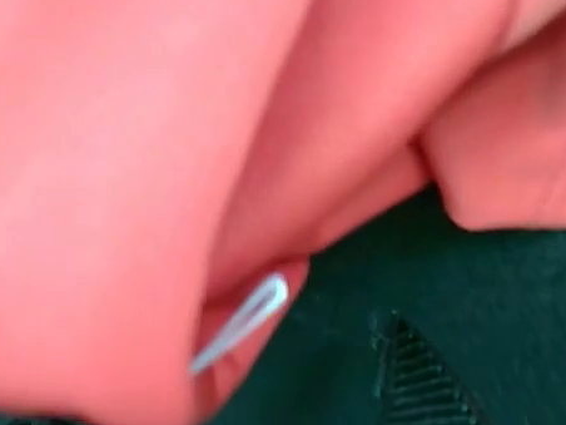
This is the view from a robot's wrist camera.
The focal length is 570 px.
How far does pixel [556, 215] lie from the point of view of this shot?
13.2 cm.
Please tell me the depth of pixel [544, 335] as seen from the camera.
14.5 cm.
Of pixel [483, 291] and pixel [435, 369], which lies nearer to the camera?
Pixel [435, 369].
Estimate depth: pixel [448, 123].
12.2 cm.
